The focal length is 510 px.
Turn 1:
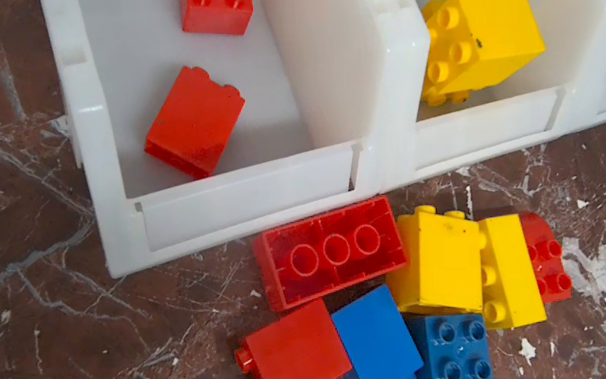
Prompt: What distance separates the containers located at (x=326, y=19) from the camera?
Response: About 222 mm.

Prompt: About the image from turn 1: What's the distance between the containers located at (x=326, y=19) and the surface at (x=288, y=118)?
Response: Around 54 mm.

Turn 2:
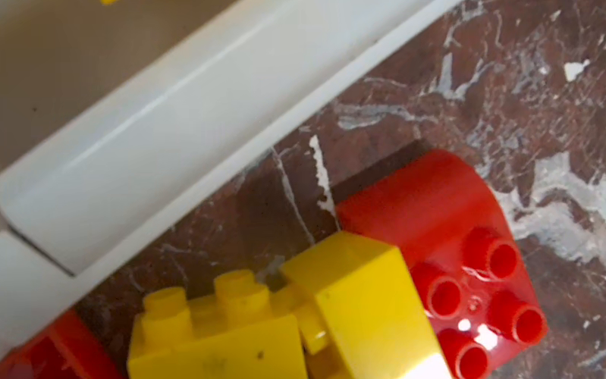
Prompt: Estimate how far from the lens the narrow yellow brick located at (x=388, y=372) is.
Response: Roughly 103 mm.

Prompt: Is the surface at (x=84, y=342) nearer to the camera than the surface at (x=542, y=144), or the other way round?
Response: The surface at (x=84, y=342) sits closer.

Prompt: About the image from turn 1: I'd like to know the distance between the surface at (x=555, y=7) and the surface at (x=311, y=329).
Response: roughly 189 mm

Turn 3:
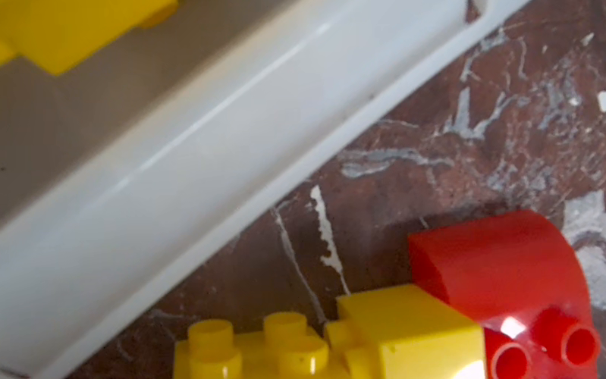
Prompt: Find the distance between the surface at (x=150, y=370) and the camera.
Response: Roughly 111 mm from the viewpoint.

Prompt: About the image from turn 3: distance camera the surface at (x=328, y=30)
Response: 70 mm or so.

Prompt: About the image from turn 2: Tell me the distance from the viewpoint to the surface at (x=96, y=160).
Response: The depth is 74 mm.

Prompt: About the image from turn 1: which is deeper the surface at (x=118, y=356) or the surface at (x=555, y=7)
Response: The surface at (x=555, y=7) is the more distant one.

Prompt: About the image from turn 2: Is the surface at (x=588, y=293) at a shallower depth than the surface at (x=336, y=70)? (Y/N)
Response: N

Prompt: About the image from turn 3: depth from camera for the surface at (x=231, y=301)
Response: Approximately 115 mm.

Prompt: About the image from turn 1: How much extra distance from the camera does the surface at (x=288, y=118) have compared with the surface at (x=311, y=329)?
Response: Looks like 40 mm.

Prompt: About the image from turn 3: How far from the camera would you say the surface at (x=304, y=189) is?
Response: About 117 mm from the camera.

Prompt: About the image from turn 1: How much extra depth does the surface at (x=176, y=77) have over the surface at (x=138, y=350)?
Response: Approximately 38 mm.

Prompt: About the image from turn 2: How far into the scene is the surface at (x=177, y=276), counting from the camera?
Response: Its depth is about 121 mm.

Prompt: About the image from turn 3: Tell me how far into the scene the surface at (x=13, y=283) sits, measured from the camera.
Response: I'd say 62 mm.

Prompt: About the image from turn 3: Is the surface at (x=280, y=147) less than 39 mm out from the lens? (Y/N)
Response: N

